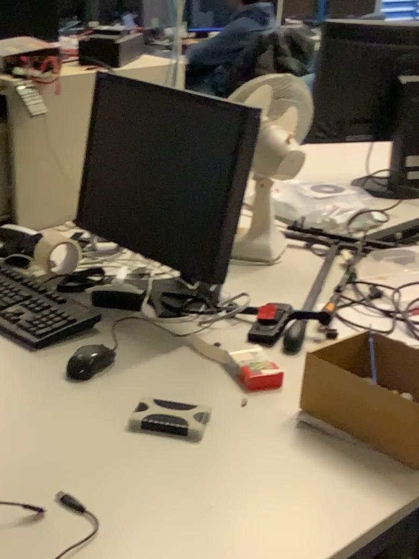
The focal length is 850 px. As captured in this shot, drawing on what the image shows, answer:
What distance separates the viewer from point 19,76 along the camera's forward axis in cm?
216

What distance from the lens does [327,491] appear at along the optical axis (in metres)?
1.21

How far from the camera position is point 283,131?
2.07 m

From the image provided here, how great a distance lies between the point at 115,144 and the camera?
1.82 metres

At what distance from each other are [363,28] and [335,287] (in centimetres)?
107

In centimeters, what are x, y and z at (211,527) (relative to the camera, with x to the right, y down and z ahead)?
(0, 33, 111)

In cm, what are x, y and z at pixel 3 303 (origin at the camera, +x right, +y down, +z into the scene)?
(-42, 5, 170)

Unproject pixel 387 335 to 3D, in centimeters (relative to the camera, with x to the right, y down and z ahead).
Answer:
(35, 11, 171)

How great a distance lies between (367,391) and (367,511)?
202mm

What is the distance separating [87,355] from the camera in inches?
60.6

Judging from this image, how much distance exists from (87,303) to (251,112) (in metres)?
0.57

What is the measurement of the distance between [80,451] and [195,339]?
1.47 feet

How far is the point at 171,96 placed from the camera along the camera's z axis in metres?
1.71

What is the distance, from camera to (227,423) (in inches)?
53.6

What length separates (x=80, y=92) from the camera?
213 cm

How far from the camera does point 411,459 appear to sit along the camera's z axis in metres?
1.29
